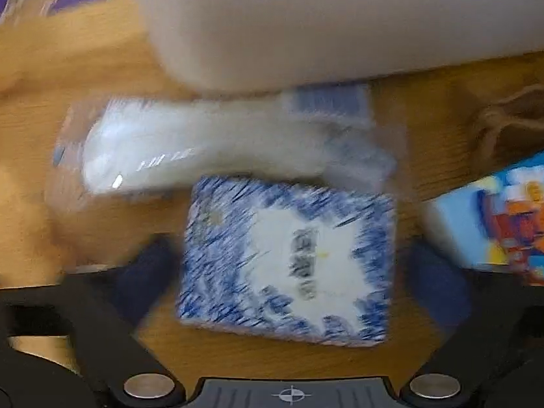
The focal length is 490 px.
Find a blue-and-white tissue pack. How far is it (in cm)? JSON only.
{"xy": [287, 258], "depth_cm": 14.5}
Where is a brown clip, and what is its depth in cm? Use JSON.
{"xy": [519, 119], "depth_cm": 17.3}
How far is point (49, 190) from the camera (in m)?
0.176
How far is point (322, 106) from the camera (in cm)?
18.0
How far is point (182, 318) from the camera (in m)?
0.141
